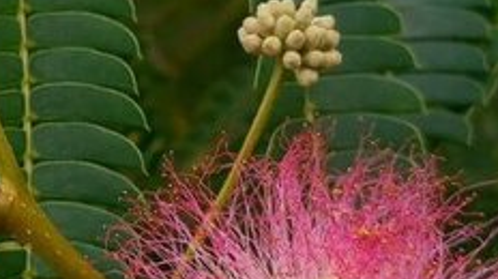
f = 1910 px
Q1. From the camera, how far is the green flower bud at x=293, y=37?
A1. It's roughly 19.5 cm from the lens.

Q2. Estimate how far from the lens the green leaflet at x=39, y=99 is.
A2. 21.8 cm.

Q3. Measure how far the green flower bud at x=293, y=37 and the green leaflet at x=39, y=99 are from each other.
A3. It comes to 3.6 cm.

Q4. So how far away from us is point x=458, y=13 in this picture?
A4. 22.6 cm.

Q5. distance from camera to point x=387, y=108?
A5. 21.7 cm.

